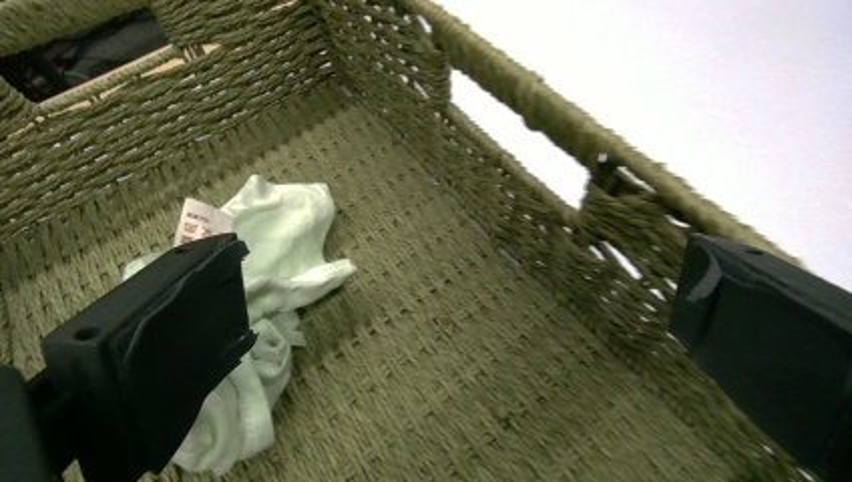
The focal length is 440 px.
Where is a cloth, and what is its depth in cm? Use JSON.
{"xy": [282, 213], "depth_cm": 21.9}
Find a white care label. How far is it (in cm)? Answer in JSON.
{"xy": [201, 223], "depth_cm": 15.9}
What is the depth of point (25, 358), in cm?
23.1
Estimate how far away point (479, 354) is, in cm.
21.0
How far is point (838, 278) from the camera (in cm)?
21.6
